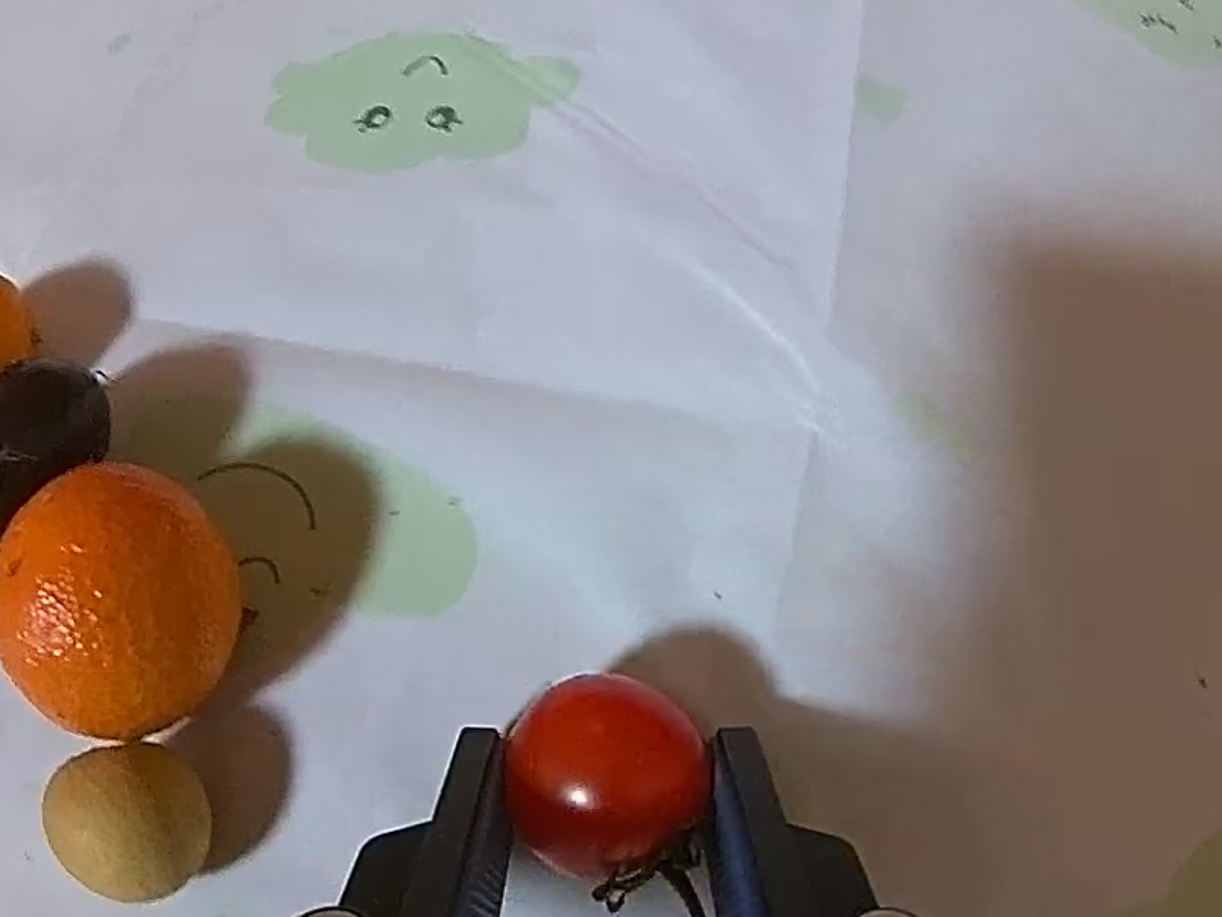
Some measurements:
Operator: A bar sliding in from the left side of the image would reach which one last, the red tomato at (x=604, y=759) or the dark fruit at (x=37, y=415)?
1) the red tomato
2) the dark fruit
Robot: 1)
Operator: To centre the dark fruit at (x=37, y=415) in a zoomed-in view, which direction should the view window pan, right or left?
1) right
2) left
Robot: 2)
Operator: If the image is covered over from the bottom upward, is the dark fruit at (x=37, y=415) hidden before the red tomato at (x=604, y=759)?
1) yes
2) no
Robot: 2)
